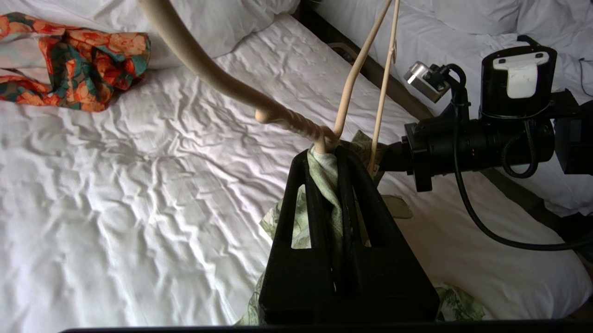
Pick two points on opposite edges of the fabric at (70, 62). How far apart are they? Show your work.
Real size ≈ 20.3 cm
Edges: (63, 107), (76, 27)
Size in pixels = √((76 − 63)² + (107 − 27)²) = 81 px
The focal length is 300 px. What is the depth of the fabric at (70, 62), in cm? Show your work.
Distance from the camera = focal length × real size / size in pixels = 300 × 20.3 / 81 = 75.2 cm
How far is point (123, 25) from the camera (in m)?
0.80
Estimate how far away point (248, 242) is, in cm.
56.3
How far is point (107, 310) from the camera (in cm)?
46.3
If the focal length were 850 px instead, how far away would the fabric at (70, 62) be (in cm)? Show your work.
Distance from the camera = focal length × real size / size in pixels = 850 × 20.3 / 81 = 213.0 cm
